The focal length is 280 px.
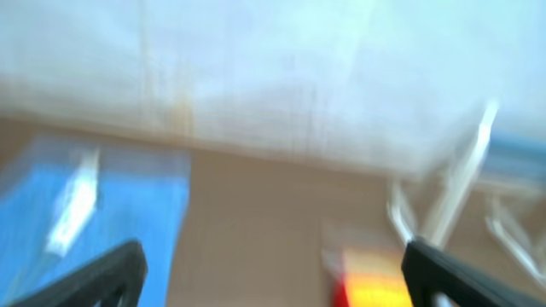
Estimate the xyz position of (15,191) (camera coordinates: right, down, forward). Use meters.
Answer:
(-0.392, 0.058, 0.429)

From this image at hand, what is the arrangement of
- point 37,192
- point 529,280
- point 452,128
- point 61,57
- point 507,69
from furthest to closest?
1. point 452,128
2. point 507,69
3. point 61,57
4. point 529,280
5. point 37,192

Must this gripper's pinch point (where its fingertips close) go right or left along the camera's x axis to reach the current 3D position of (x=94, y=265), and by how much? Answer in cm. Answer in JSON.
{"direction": "left", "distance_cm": 4.9}

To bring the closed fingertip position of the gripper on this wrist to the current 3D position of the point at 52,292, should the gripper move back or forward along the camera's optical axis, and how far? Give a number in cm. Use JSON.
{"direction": "back", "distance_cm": 3.1}

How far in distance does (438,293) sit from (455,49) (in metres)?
0.786

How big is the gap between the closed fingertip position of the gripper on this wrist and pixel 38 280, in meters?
0.403

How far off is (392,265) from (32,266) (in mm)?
552

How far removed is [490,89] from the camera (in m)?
0.745

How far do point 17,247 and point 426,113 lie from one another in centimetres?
92.1

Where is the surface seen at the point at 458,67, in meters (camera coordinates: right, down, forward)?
(0.489, -0.221, 0.699)

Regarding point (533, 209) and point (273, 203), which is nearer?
point (273, 203)

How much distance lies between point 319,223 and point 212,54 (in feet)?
1.483

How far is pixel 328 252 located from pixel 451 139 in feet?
2.039

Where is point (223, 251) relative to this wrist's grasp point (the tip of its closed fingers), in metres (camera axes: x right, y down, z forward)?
(-0.069, 0.119, 0.344)

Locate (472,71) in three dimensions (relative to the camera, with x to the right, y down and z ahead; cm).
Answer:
(53.1, -21.5, 70.8)

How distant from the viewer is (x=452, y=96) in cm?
75.2

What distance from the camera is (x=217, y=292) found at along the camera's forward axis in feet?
1.285

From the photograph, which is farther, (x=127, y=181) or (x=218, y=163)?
(x=218, y=163)

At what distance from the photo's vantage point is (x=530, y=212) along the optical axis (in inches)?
28.33

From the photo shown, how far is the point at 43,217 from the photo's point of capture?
1.340 feet

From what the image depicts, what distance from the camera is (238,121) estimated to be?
30.26 inches

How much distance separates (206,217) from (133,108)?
0.420m

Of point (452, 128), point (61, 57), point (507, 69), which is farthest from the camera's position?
point (452, 128)

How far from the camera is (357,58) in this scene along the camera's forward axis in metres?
0.672

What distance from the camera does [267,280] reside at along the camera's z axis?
0.422 meters

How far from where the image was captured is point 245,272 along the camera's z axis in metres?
0.422

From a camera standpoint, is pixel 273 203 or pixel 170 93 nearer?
pixel 273 203
